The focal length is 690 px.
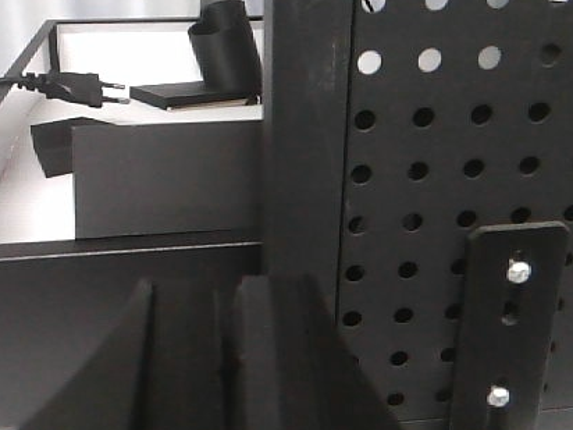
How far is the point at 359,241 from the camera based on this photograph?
0.197m

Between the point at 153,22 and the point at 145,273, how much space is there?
1.341 feet

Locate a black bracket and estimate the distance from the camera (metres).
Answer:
(509, 334), 0.217 metres

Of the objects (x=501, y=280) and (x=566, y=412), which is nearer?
(x=501, y=280)

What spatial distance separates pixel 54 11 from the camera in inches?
32.80

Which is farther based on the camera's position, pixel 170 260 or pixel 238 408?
pixel 170 260

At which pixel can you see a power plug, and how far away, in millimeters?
[74, 88], 393 millimeters

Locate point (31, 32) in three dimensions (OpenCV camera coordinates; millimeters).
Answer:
(-328, -234, 843)

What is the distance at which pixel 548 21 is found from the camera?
17.8 cm

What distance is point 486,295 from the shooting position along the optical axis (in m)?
0.210

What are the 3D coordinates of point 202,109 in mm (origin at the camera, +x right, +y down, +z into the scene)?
(-67, -84, 539)

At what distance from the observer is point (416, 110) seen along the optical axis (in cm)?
18.3

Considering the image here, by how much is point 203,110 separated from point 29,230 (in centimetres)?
23.1

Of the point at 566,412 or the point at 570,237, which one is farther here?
the point at 566,412

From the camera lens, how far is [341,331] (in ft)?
0.693

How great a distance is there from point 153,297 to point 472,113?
0.380ft

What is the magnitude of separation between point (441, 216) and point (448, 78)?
1.59 inches

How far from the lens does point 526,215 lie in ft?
0.670

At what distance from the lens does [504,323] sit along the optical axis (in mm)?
215

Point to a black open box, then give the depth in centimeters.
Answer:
(60,251), 22.2 centimeters
